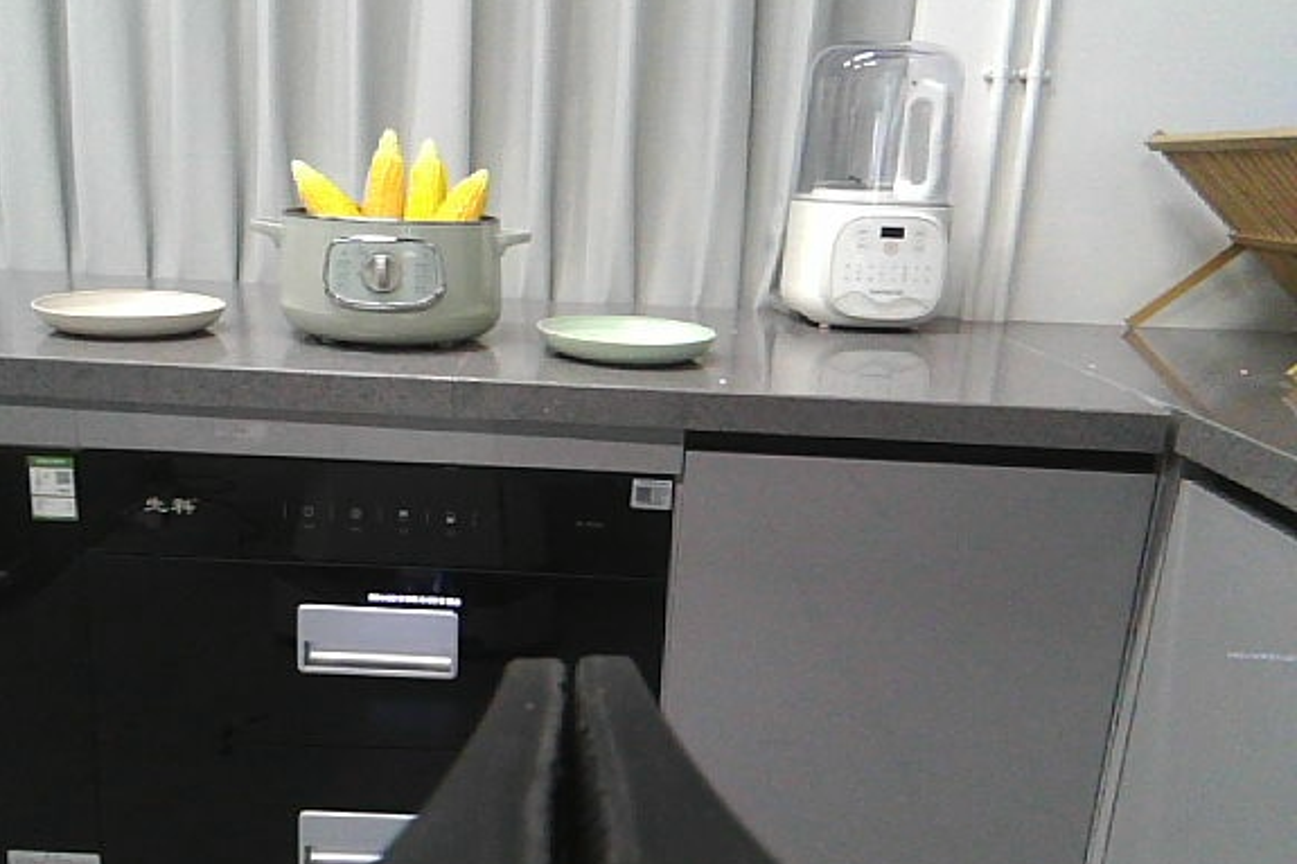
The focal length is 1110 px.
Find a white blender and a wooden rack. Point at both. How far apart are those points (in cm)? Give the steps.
White blender: at (874, 181), depth ≈ 150.5 cm
Wooden rack: at (1230, 181), depth ≈ 146.1 cm
Difference in the image plane ≈ 44.8 cm
Depth difference = 150.5 - 146.1 = 4.4 cm
Total distance = √(difference in the image plane² + depth difference²) = √(44.8² + 4.4²) = 45.0 cm
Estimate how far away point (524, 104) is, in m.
1.615
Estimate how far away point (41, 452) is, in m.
1.102
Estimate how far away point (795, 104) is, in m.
1.604
